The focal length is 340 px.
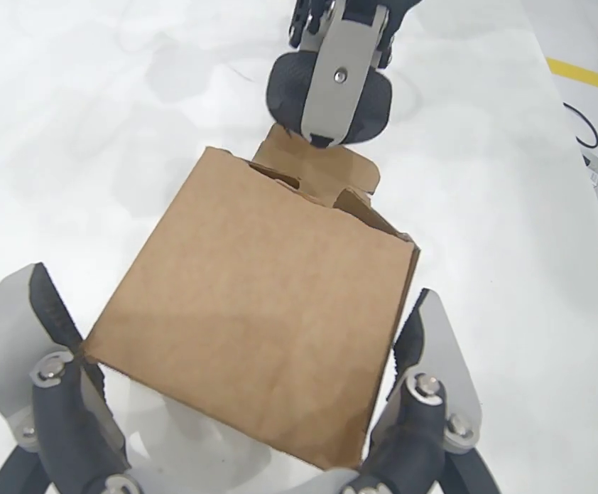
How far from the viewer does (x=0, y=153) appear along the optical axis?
0.173 metres

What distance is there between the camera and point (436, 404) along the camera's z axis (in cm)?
8.3

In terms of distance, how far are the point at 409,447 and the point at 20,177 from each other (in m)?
0.221

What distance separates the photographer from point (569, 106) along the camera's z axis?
4.712 ft

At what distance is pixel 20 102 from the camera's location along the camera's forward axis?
191mm

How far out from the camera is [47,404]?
0.210ft

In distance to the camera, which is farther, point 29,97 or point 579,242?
point 579,242

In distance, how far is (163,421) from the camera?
0.462 ft

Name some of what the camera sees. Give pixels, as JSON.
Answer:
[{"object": "brown carton", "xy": [259, 308]}]

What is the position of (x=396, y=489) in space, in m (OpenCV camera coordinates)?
(0.019, 0.047, 0.064)

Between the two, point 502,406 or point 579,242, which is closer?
point 502,406

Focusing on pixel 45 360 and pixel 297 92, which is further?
pixel 297 92

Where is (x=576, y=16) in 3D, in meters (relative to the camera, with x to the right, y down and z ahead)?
(1.351, -1.120, 1.804)

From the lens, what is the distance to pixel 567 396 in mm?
212

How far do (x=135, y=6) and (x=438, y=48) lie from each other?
26.3cm

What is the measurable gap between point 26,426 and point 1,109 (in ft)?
0.689

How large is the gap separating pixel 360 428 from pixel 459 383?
0.102 ft

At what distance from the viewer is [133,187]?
0.617ft
